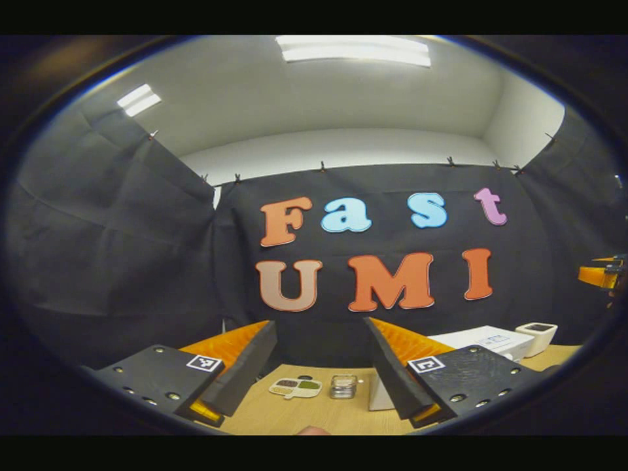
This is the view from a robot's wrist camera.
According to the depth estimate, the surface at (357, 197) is 41.8 in from the camera.
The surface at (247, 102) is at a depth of 61.9 in.
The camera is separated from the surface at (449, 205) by 33.7 in.
